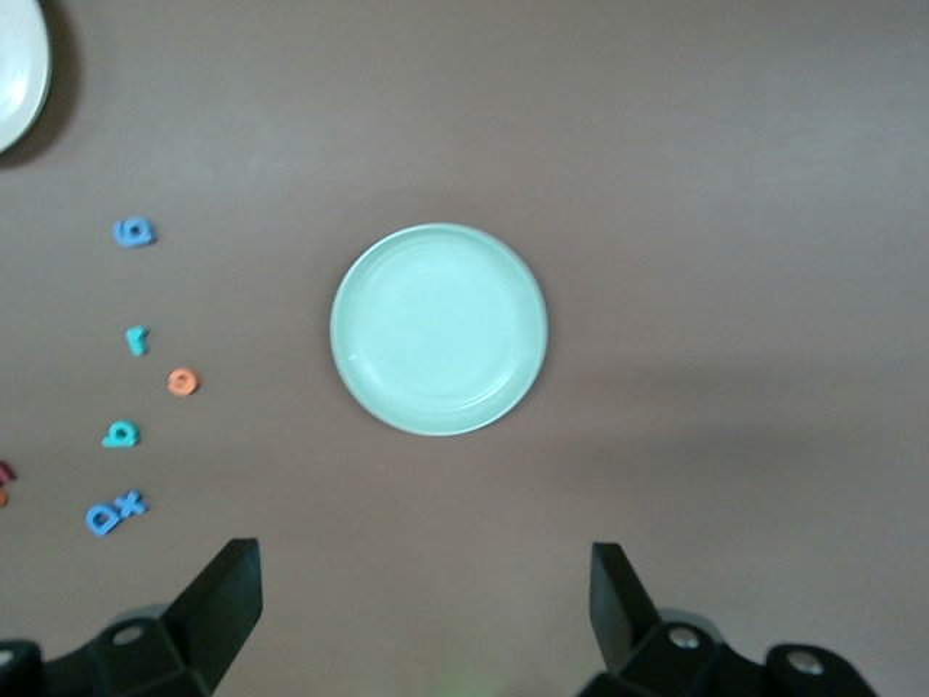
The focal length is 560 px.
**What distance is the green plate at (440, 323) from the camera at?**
54.2 cm

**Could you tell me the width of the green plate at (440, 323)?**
20.0 cm

